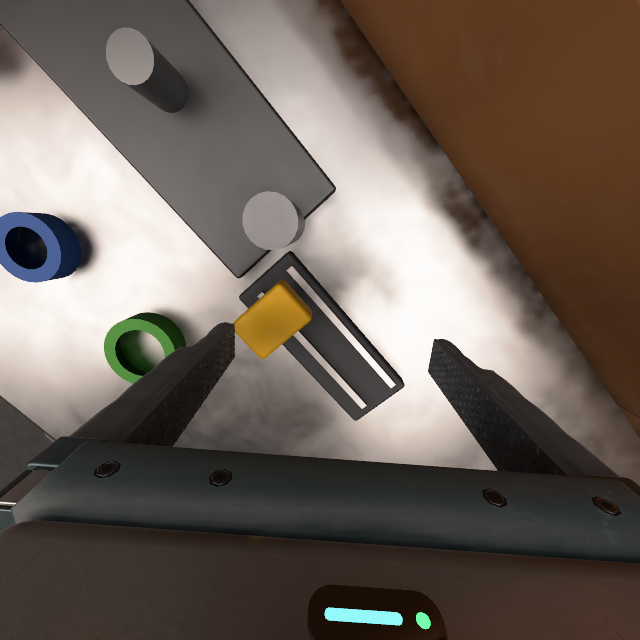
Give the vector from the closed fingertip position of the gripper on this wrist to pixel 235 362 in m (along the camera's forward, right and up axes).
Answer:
(0.096, -0.090, -0.023)

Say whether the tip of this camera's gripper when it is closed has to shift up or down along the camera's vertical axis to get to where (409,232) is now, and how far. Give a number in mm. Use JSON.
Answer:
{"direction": "up", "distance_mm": 92}

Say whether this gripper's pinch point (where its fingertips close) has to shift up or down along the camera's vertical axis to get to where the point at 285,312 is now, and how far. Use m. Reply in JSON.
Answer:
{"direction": "up", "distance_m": 0.024}

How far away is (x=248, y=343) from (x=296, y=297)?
4.8 centimetres

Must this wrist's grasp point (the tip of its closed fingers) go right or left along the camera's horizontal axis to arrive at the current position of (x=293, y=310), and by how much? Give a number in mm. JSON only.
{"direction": "left", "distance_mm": 27}

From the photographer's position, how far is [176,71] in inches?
8.34

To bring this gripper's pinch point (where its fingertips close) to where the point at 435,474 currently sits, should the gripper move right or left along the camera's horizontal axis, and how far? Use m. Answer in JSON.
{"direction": "right", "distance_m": 0.018}

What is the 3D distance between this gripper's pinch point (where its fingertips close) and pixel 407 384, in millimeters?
132

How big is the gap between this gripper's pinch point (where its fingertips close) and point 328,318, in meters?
0.061

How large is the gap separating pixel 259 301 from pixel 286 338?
0.107 ft

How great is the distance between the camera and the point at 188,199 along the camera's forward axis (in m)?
0.248

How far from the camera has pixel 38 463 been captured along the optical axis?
0.079m

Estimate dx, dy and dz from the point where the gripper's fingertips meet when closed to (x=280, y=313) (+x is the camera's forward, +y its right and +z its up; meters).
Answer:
(0.014, -0.036, 0.023)

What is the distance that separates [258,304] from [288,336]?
0.031 metres

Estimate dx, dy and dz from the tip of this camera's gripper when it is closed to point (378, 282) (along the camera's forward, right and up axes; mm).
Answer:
(70, 43, 52)

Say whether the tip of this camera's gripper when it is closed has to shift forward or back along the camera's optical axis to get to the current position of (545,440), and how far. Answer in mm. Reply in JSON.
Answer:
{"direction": "back", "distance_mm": 102}

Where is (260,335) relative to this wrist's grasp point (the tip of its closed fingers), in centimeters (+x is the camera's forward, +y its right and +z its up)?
(1.9, -5.1, 0.7)

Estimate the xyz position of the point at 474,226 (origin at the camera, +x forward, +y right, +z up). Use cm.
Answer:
(26.3, 12.9, 7.8)

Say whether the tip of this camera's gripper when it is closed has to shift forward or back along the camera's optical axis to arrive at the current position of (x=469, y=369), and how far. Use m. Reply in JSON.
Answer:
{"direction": "back", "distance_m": 0.047}

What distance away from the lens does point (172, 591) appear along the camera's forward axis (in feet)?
0.148
